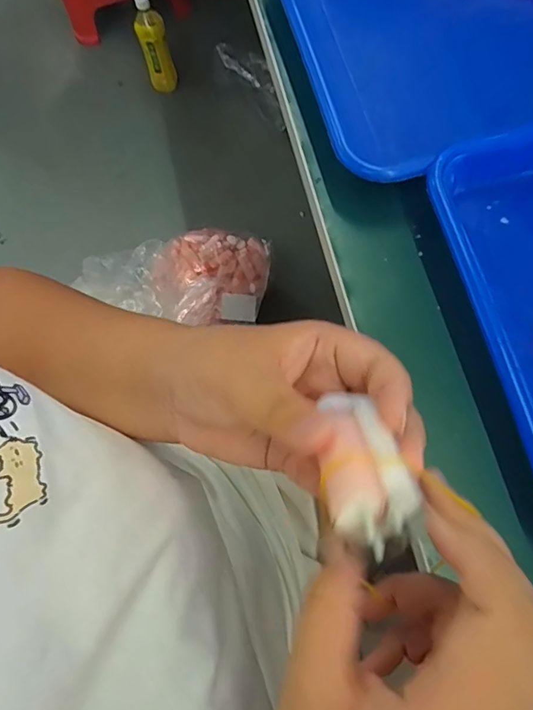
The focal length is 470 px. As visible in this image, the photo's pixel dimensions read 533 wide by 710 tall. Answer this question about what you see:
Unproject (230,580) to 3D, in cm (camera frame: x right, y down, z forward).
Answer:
(-2.2, 13.9, 28.4)

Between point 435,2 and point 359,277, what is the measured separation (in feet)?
0.82

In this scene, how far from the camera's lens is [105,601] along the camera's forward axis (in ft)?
0.67

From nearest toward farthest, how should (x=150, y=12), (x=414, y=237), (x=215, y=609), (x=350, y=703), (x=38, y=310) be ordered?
(x=350, y=703) → (x=215, y=609) → (x=414, y=237) → (x=38, y=310) → (x=150, y=12)

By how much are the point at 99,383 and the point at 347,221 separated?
7.29 inches

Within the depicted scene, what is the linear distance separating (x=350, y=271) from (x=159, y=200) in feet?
4.84

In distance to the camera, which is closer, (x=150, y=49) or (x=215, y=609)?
(x=215, y=609)

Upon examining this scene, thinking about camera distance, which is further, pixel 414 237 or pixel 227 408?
pixel 414 237

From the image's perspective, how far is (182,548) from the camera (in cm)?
25.3

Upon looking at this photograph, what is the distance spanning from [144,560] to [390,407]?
13.9 centimetres

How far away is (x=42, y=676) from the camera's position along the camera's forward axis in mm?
177

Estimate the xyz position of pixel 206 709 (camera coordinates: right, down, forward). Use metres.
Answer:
(-0.028, 0.167, 0.213)

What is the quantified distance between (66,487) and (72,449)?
0.73 inches

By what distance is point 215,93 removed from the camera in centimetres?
135.7

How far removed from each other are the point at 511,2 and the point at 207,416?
380 mm

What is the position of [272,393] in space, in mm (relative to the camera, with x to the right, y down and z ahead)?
(3, 17, 207)

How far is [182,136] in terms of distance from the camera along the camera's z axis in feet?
4.80

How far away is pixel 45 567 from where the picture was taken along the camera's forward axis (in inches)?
7.85

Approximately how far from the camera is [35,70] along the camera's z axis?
1494mm

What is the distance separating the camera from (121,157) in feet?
5.22

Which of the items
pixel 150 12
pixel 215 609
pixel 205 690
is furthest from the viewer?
pixel 150 12

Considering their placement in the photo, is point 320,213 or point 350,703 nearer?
point 350,703

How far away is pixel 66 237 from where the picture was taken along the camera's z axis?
69.26 inches
